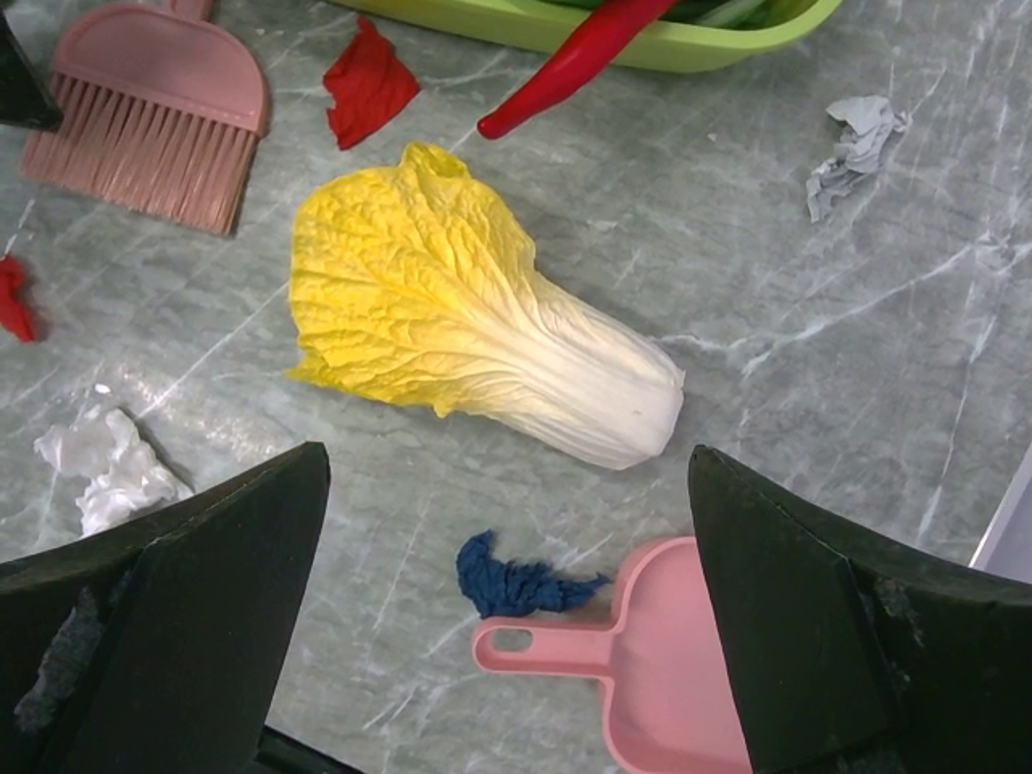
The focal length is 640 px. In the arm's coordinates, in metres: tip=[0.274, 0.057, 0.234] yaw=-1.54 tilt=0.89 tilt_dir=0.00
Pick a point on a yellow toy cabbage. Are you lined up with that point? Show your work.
Yellow toy cabbage: at (424, 305)
Spot straight below the gripper: (508, 426)
Error right in the image ≈ -0.037 m
Error up in the image ≈ 0.056 m
Image right, in the arm's axes = (cos(yaw), sin(yaw)) = (cos(-1.54), sin(-1.54)) = (0.031, -1.000)
Image up, in the arm's axes = (-sin(yaw), cos(yaw)) = (1.000, 0.031)
Move = error right · image right + error up · image up = -0.037 · (0.031, -1.000) + 0.056 · (1.000, 0.031) = (0.055, 0.039) m
Goal = tip + move = (0.274, 0.057) + (0.055, 0.039) = (0.329, 0.096) m
Length of the move = √(0.055² + 0.039²) = 0.067 m
Lined up (within 0.02 m)? 0.067 ≥ 0.02, so no
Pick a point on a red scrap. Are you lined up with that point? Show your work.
Red scrap: at (371, 84)
Spot straight below the gripper: (508, 426)
Error right in the image ≈ -0.080 m
Error up in the image ≈ 0.197 m
Image right, in the arm's axes = (cos(yaw), sin(yaw)) = (cos(-1.54), sin(-1.54)) = (0.031, -1.000)
Image up, in the arm's axes = (-sin(yaw), cos(yaw)) = (1.000, 0.031)
Move = error right · image right + error up · image up = -0.080 · (0.031, -1.000) + 0.197 · (1.000, 0.031) = (0.195, 0.086) m
Goal = tip + move = (0.274, 0.057) + (0.195, 0.086) = (0.469, 0.143) m
Length of the move = √(0.195² + 0.086²) = 0.213 m
Lined up (within 0.02 m)? 0.213 ≥ 0.02, so no
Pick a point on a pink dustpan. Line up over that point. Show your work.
Pink dustpan: at (657, 657)
Spot straight below the gripper: (508, 426)
Error right in the image ≈ 0.088 m
Error up in the image ≈ -0.141 m
Image right, in the arm's axes = (cos(yaw), sin(yaw)) = (cos(-1.54), sin(-1.54)) = (0.031, -1.000)
Image up, in the arm's axes = (-sin(yaw), cos(yaw)) = (1.000, 0.031)
Move = error right · image right + error up · image up = 0.088 · (0.031, -1.000) + (-0.141) · (1.000, 0.031) = (-0.138, -0.092) m
Goal = tip + move = (0.274, 0.057) + (-0.138, -0.092) = (0.136, -0.035) m
Length of the move = √((-0.138)² + (-0.092)²) = 0.166 m
Already lined up (within 0.02 m)? 0.166 ≥ 0.02, so no
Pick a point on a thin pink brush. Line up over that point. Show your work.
Thin pink brush: at (163, 95)
Spot straight below the gripper: (508, 426)
Error right in the image ≈ -0.197 m
Error up in the image ≈ 0.187 m
Image right, in the arm's axes = (cos(yaw), sin(yaw)) = (cos(-1.54), sin(-1.54)) = (0.031, -1.000)
Image up, in the arm's axes = (-sin(yaw), cos(yaw)) = (1.000, 0.031)
Move = error right · image right + error up · image up = -0.197 · (0.031, -1.000) + 0.187 · (1.000, 0.031) = (0.181, 0.203) m
Goal = tip + move = (0.274, 0.057) + (0.181, 0.203) = (0.455, 0.260) m
Length of the move = √(0.181² + 0.203²) = 0.272 m
Already lined up (within 0.02 m)? 0.272 ≥ 0.02, so no
